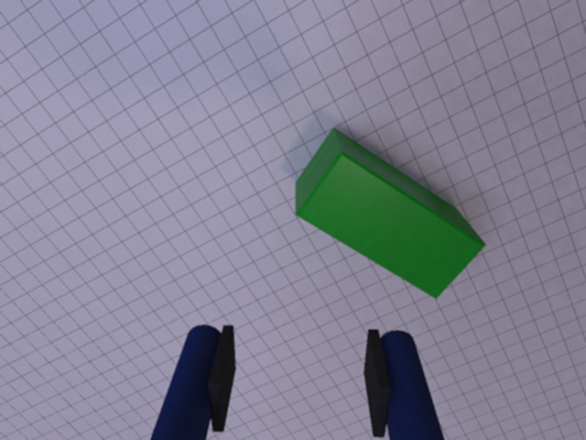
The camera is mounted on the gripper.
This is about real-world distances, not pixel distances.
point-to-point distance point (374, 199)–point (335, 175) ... 0.021 m.
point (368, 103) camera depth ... 0.241 m.
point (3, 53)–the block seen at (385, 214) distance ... 0.202 m.
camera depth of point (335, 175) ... 0.207 m.
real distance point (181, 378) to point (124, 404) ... 0.273 m.
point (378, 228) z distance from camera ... 0.218 m.
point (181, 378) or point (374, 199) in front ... Point (181, 378).
